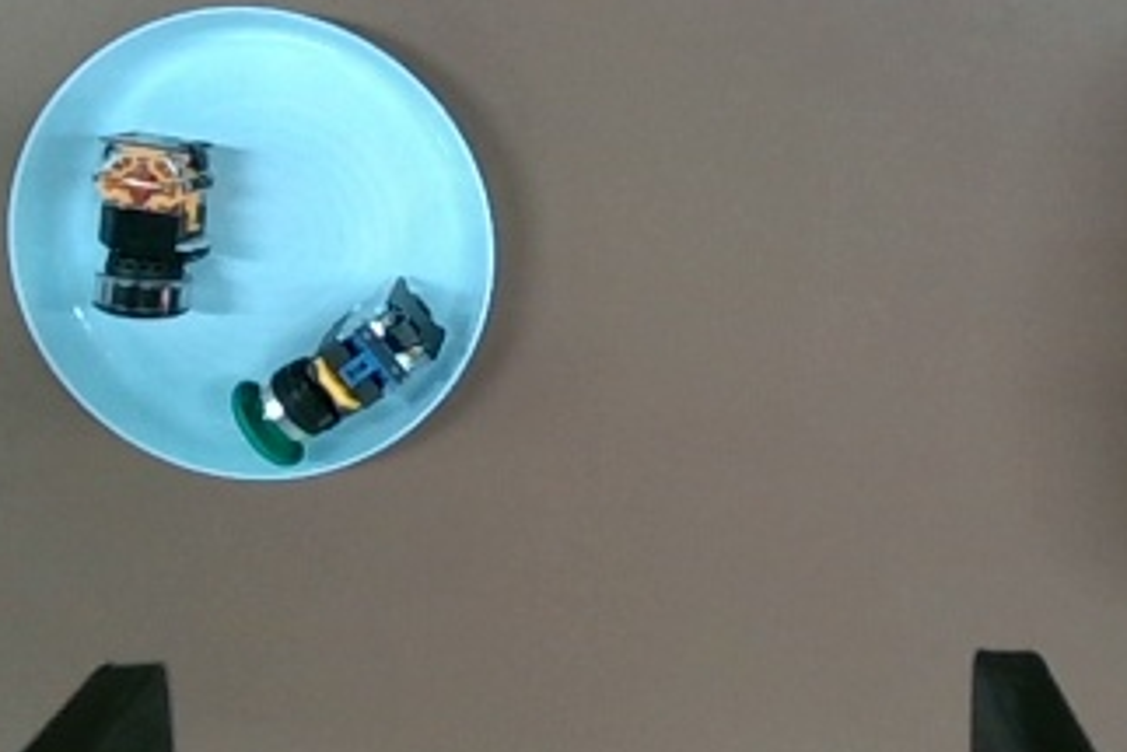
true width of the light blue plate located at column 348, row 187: 18.5 centimeters
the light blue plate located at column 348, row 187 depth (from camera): 52.8 centimeters
